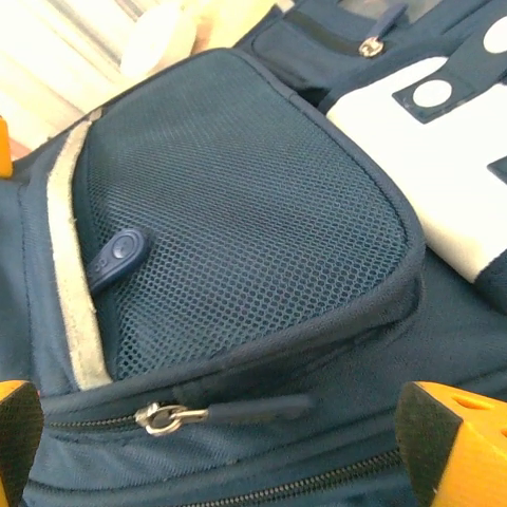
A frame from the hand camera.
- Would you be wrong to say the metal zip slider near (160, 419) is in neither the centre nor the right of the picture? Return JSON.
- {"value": "no"}
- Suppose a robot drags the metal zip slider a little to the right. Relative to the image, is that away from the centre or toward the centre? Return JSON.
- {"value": "toward the centre"}
